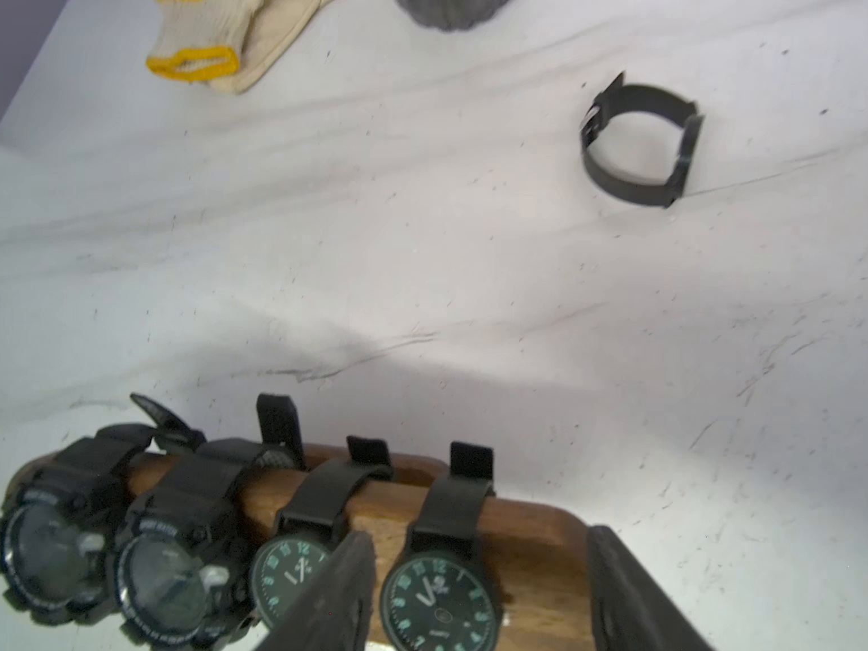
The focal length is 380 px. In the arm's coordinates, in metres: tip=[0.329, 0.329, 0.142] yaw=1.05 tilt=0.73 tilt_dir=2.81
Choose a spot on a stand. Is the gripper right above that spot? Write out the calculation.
Stand: pixel (532, 530)
Where the gripper would land: (494, 519)
Offset right in the picture ≈ 0.012 m
Offset up in the picture ≈ -0.003 m
Picture right, in the arm's axes = (cos(yaw), sin(yaw)) = (cos(1.05), sin(1.05)) = (0.498, 0.867)
Picture up, in the arm's axes = (-sin(yaw), cos(yaw)) = (-0.867, 0.498)
Move = offset right × picture right + offset up × picture up = 0.012 × (0.498, 0.867) + (-0.003) × (-0.867, 0.498) = (0.009, 0.009) m
New position = tip + move = (0.329, 0.329) + (0.009, 0.009) = (0.338, 0.338) m
Length of the move = √(0.009² + 0.009²) = 0.013 m
Lined up (within 0.02 m)? 0.013 < 0.02, so yes
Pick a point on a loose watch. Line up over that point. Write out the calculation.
Loose watch: pixel (639, 145)
Where the gripper would land: (494, 519)
Offset right in the picture ≈ 0.082 m
Offset up in the picture ≈ 0.190 m
Picture right, in the arm's axes = (cos(yaw), sin(yaw)) = (cos(1.05), sin(1.05)) = (0.498, 0.867)
Picture up, in the arm's axes = (-sin(yaw), cos(yaw)) = (-0.867, 0.498)
Move = offset right × picture right + offset up × picture up = 0.082 × (0.498, 0.867) + 0.190 × (-0.867, 0.498) = (-0.124, 0.166) m
New position = tip + move = (0.329, 0.329) + (-0.124, 0.166) = (0.205, 0.495) m
Length of the move = √((-0.124)² + 0.166²) = 0.207 m
Lined up already (within 0.02 m)? 0.207 ≥ 0.02, so no
